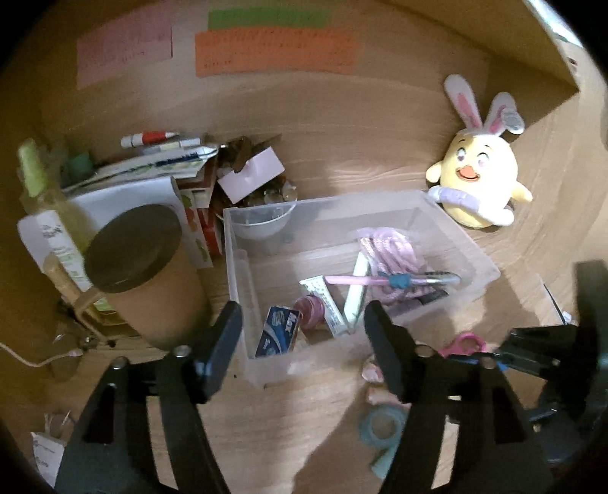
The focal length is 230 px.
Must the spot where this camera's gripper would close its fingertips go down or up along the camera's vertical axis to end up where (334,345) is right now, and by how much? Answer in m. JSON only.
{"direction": "down", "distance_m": 0.028}

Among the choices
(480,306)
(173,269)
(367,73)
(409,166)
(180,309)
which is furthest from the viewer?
(409,166)

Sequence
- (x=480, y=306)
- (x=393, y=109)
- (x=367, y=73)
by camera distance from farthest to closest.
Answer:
1. (x=393, y=109)
2. (x=367, y=73)
3. (x=480, y=306)

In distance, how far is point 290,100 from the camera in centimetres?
26.7

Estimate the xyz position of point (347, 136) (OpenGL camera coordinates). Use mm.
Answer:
(67, 168, -324)

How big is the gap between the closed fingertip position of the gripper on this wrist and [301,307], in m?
0.085

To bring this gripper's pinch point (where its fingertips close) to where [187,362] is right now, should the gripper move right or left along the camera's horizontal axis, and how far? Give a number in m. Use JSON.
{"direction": "left", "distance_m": 0.040}

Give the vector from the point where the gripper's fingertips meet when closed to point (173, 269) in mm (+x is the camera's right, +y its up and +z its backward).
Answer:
(-92, 18, -15)

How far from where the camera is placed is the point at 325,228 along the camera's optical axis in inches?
11.14

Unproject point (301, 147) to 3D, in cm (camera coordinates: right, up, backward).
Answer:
(-0.3, 14.4, -31.9)

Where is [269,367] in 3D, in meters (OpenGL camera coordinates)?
(-0.021, -0.074, -0.128)

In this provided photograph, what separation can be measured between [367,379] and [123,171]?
11.83 inches

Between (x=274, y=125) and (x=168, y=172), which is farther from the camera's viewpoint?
(x=274, y=125)

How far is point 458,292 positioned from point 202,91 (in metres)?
0.354

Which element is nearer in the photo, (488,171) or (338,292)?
(338,292)

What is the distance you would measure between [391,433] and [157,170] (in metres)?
0.310

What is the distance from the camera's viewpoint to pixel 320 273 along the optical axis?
0.901ft

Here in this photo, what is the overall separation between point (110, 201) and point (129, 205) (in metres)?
0.019

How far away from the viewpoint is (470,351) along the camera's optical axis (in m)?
0.193

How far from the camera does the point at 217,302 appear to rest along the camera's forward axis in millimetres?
238

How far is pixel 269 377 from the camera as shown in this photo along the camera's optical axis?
157 millimetres

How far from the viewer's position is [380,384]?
17.7 cm

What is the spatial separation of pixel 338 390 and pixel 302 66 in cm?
36.6

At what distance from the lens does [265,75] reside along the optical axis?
23.4cm

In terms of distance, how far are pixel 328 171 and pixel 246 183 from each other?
0.157 metres

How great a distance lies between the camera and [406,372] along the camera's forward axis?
0.067 metres
